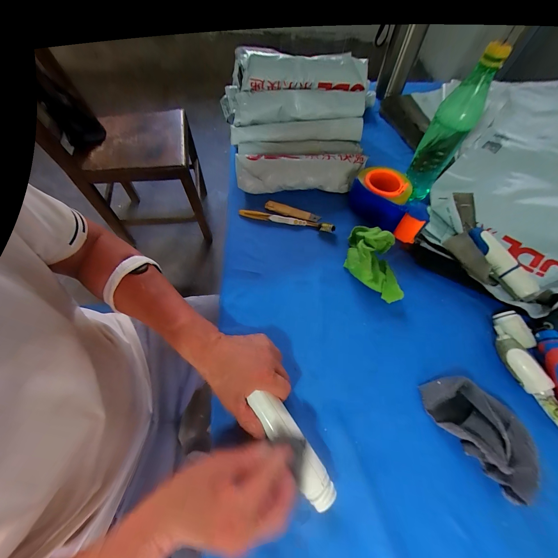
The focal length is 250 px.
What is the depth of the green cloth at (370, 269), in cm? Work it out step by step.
Opposite edges: (387, 230), (387, 302)
Real size across the view ≈ 11.9 cm
Size in the image = 302 − 230 = 72 px
Distance = focal length × real size / size in the image = 250 × 11.9 / 72 = 41.3 cm
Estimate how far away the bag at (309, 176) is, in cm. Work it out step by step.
Opposite edges: (235, 165), (364, 166)
Real size across the view ≈ 26.4 cm
Size in the image = √((364 − 235)² + (166 − 165)²) = 129 px
Distance = focal length × real size / size in the image = 250 × 26.4 / 129 = 51.2 cm
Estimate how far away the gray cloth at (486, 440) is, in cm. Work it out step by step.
Opposite edges: (423, 383), (534, 498)
Real size across the view ≈ 19.4 cm
Size in the image = √((534 − 423)² + (498 − 383)²) = 160 px
Distance = focal length × real size / size in the image = 250 × 19.4 / 160 = 30.3 cm
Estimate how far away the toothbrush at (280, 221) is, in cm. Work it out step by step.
Opposite edges: (238, 212), (335, 229)
Real size across the view ≈ 18.5 cm
Size in the image = √((335 − 238)² + (229 − 212)²) = 98 px
Distance = focal length × real size / size in the image = 250 × 18.5 / 98 = 47.2 cm
